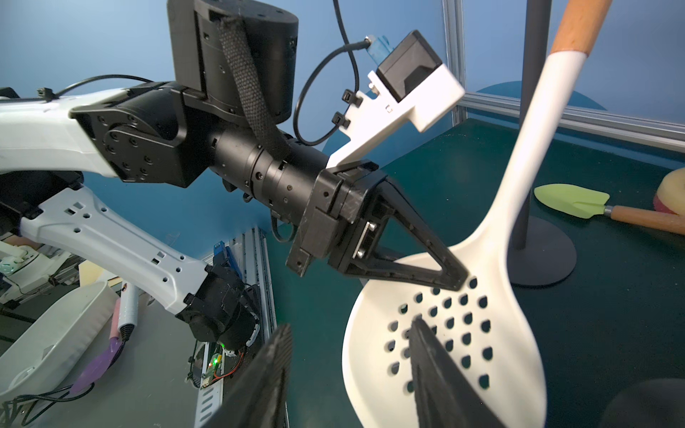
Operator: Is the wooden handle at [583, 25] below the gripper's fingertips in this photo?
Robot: No
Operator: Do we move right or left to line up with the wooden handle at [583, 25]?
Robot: Right
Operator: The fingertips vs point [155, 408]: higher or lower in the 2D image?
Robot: Higher
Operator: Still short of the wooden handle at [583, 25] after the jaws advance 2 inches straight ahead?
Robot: Yes
